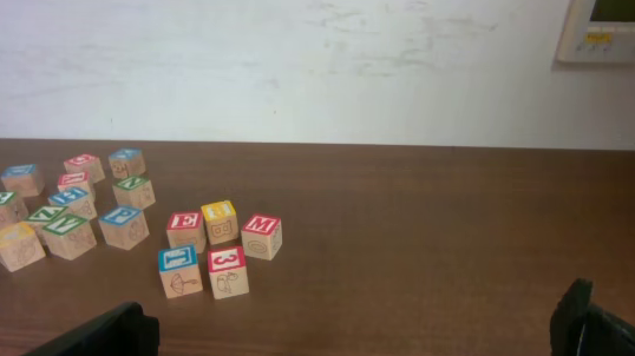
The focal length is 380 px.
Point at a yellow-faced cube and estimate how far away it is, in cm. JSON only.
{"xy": [13, 241], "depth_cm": 34.6}
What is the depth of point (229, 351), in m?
0.282
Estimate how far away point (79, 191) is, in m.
0.419
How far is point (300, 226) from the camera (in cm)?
42.4
